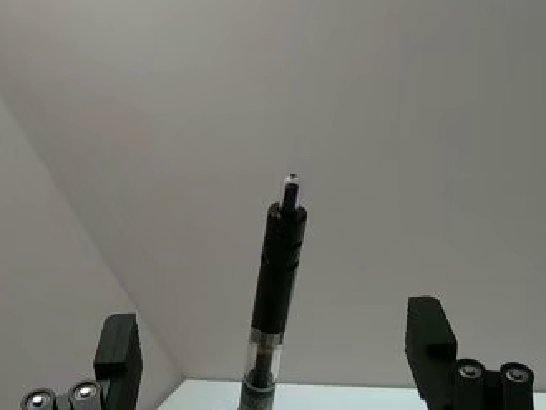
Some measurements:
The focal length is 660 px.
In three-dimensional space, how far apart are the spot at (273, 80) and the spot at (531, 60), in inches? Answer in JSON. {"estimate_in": 9.3}
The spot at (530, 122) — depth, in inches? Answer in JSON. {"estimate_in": 18.9}
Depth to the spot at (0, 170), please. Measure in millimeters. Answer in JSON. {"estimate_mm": 862}
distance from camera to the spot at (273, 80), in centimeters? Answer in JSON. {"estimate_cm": 60.2}
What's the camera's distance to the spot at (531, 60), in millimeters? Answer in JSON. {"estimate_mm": 452}
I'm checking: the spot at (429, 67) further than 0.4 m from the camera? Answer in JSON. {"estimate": true}
